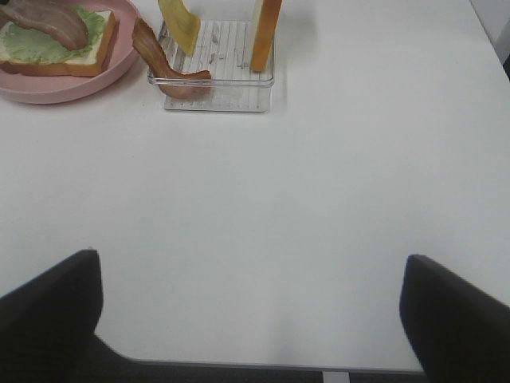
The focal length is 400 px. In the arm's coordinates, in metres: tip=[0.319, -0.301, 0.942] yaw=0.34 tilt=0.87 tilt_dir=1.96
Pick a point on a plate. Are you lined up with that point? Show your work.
Plate: at (30, 89)
Spot straight below the gripper: (264, 352)
Offset right in the picture ≈ -0.265 m
Offset up in the picture ≈ 0.283 m
Picture right, in the arm's axes = (cos(yaw), sin(yaw)) = (cos(0.34), sin(0.34)) = (0.943, 0.333)
Picture up, in the arm's axes = (-sin(yaw), cos(yaw)) = (-0.333, 0.943)
Move = offset right · picture right + offset up · picture up = -0.265 · (0.943, 0.333) + 0.283 · (-0.333, 0.943) = (-0.344, 0.179) m
Target = tip + move = (0.319, -0.301) + (-0.344, 0.179) = (-0.025, -0.122) m
Length of the move = √((-0.344)² + 0.179²) = 0.388 m
Lined up (within 0.02 m)? 0.388 ≥ 0.02, so no
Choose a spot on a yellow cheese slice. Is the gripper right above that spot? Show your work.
Yellow cheese slice: at (183, 24)
Spot straight below the gripper: (264, 352)
Offset right in the picture ≈ -0.095 m
Offset up in the picture ≈ 0.377 m
Picture right, in the arm's axes = (cos(yaw), sin(yaw)) = (cos(0.34), sin(0.34)) = (0.943, 0.333)
Picture up, in the arm's axes = (-sin(yaw), cos(yaw)) = (-0.333, 0.943)
Move = offset right · picture right + offset up · picture up = -0.095 · (0.943, 0.333) + 0.377 · (-0.333, 0.943) = (-0.215, 0.324) m
Target = tip + move = (0.319, -0.301) + (-0.215, 0.324) = (0.104, 0.023) m
Length of the move = √((-0.215)² + 0.324²) = 0.389 m
Lined up (within 0.02 m)? 0.389 ≥ 0.02, so no
